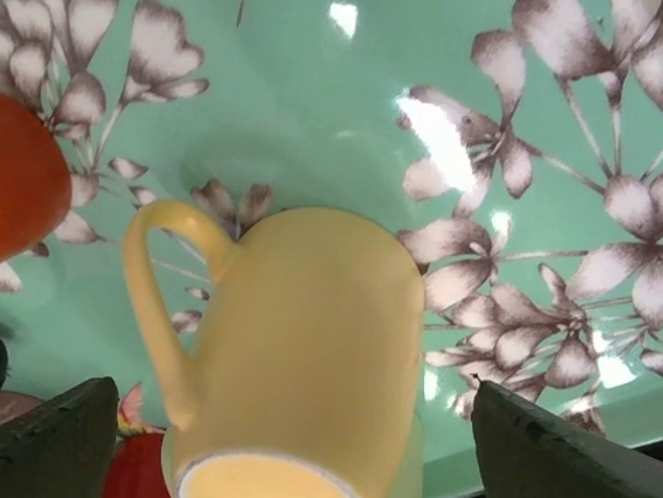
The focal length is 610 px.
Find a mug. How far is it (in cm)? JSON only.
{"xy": [290, 389], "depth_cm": 16.7}
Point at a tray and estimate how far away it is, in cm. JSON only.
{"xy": [581, 201], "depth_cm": 20.5}
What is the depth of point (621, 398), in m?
0.255
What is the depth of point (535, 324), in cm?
24.0
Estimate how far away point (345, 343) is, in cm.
18.1
